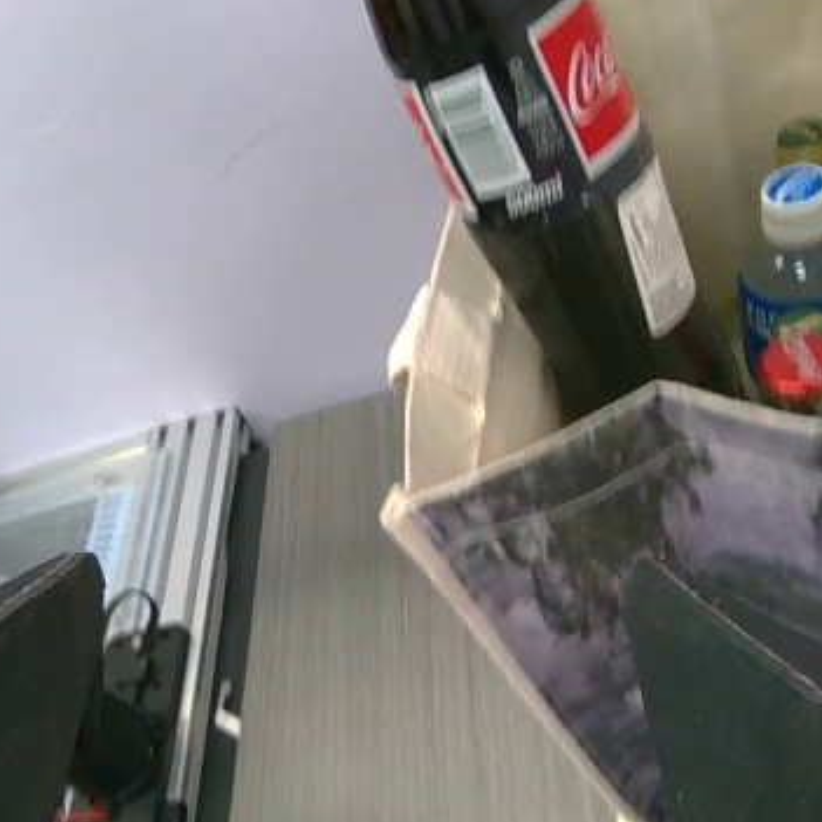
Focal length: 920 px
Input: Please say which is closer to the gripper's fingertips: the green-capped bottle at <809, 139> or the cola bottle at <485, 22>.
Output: The cola bottle
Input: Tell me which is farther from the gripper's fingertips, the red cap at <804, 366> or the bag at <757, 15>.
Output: The bag
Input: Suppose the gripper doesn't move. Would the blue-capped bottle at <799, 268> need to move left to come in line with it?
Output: Yes
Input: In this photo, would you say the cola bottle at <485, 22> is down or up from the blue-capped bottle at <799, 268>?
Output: Up
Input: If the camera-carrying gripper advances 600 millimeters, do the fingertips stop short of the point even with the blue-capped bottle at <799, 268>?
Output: No
